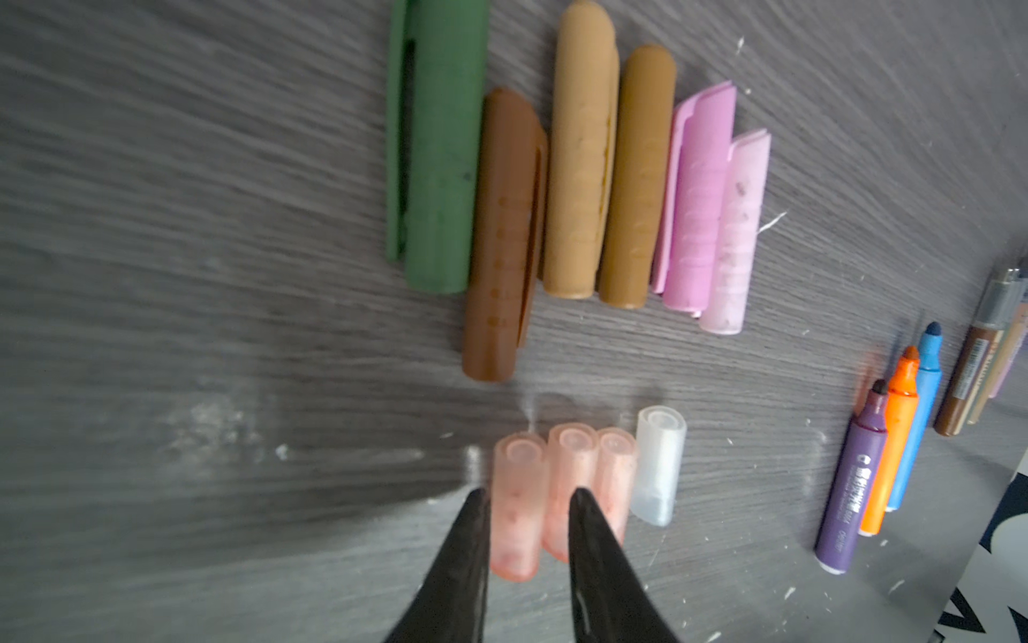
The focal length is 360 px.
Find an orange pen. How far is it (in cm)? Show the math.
Position in the image: (901, 407)
Edges: (875, 534), (913, 346)
Span in the image = sqrt((913 - 875)^2 + (534 - 346)^2) = 192 px
True span ≈ 12.0 cm
Distance from the camera = focal length * true span / span in the image = 360 * 12.0 / 192 = 22.5 cm
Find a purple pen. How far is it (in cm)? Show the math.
Position in the image: (865, 438)
Edges: (828, 572), (882, 379)
Span in the image = sqrt((882 - 828)^2 + (572 - 379)^2) = 200 px
True span ≈ 12.2 cm
Distance from the camera = focal length * true span / span in the image = 360 * 12.2 / 200 = 22.0 cm
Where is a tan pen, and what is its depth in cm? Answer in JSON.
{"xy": [587, 52], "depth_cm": 7.6}
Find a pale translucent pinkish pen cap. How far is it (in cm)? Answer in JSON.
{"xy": [751, 146], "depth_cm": 10.3}
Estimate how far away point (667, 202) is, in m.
0.101
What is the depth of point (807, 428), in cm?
18.7
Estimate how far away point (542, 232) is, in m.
0.087
